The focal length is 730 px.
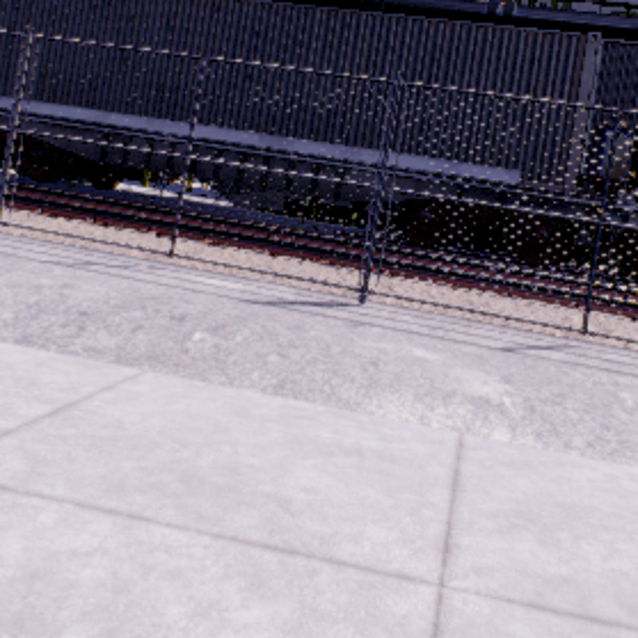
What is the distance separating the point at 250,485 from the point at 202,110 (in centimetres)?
1195

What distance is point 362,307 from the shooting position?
700cm

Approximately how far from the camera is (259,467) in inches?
95.0

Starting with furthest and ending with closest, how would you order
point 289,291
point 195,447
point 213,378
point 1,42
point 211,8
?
point 1,42 > point 211,8 > point 289,291 > point 213,378 > point 195,447

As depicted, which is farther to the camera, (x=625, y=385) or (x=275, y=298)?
(x=275, y=298)

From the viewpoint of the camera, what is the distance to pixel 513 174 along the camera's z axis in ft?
38.0

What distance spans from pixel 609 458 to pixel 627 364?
2112mm

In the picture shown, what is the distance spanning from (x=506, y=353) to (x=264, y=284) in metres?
2.80

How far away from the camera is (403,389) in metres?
4.66

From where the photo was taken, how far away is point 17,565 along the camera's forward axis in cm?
173

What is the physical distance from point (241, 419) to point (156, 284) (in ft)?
13.0

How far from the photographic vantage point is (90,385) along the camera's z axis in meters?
3.01

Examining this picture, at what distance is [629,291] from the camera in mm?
9476

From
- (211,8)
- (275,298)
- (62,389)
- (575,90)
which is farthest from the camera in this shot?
(211,8)

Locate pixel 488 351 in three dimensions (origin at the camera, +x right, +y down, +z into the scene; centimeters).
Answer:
(134, 23, 572)

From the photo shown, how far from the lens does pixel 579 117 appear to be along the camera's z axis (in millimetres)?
11162

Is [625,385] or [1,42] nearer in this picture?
[625,385]

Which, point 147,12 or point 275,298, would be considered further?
point 147,12

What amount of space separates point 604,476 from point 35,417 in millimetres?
1997

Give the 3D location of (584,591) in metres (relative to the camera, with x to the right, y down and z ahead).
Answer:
(0.67, 0.66, 1.89)

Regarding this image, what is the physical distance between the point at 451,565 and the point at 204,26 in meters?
12.9

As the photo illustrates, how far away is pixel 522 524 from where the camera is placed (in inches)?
87.9

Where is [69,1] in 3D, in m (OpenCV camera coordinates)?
(-4.75, -6.13, 13.81)
